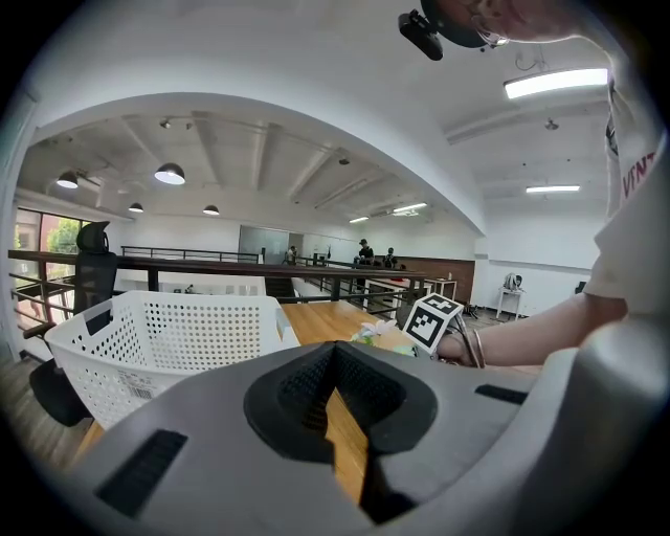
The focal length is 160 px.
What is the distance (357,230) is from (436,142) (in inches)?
221.61

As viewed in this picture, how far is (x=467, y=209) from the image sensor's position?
8.137 ft

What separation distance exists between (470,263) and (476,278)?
527 mm

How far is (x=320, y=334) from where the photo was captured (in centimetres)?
64.5

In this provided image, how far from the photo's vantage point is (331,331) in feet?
2.23

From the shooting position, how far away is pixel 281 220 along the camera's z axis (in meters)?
6.31

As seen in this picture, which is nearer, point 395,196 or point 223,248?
point 395,196

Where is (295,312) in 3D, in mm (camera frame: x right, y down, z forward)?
(-208, 265, 852)

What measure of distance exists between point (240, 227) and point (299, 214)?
258.3 centimetres

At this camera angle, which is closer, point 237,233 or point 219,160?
point 219,160

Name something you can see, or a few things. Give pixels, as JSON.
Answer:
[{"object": "basket", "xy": [158, 335]}, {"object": "flowers", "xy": [372, 332]}]

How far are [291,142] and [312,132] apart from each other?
9.630 feet

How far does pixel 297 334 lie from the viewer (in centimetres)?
62.1

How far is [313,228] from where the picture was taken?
6.72 m

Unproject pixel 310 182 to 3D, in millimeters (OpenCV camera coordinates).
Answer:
(-753, -2788, 4924)

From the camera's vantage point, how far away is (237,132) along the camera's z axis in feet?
8.84

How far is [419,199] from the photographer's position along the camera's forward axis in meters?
4.71

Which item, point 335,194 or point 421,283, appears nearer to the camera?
point 421,283
